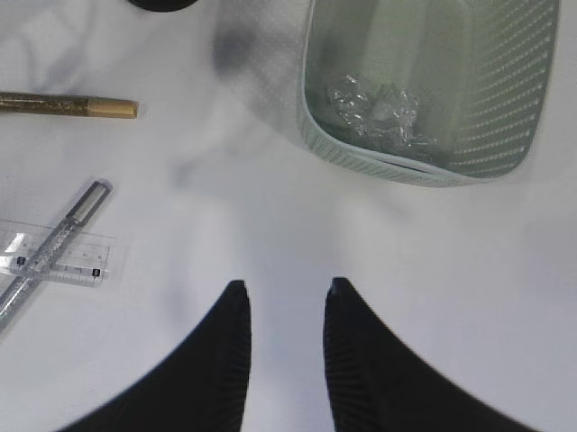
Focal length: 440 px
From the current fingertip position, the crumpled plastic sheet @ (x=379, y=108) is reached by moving 70 mm right, 2 mm up and 213 mm forward.
